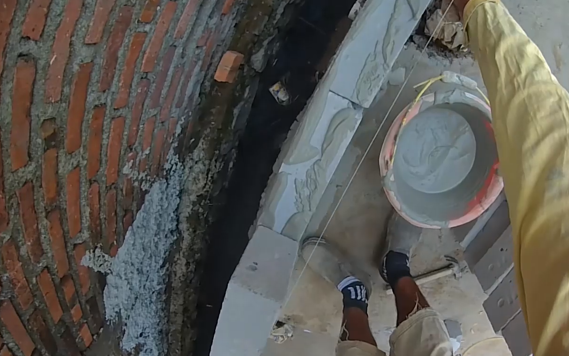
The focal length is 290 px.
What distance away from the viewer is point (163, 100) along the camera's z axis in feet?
2.35

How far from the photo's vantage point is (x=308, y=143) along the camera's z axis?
1.796ft

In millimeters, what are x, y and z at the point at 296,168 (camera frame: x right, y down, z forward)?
(24, -18, 570)

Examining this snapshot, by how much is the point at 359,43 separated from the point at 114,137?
54.7 cm

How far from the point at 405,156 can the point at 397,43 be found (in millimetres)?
278

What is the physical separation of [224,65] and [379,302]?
3.188ft

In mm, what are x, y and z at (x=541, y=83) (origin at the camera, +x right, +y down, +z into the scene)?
(196, -85, 154)

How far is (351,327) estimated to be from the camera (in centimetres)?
64.4

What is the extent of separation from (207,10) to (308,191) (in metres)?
0.56

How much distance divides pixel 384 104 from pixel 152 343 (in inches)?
58.90

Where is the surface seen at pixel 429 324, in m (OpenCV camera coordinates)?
(0.291, 0.306, 0.492)

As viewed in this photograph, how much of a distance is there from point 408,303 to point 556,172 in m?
0.55

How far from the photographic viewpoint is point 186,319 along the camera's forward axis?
1.65 metres

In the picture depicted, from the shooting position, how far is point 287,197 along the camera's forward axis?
1.954 ft

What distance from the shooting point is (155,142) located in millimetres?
769

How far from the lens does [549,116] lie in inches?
5.63

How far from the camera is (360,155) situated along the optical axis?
29.42 inches

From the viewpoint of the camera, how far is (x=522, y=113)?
0.544ft
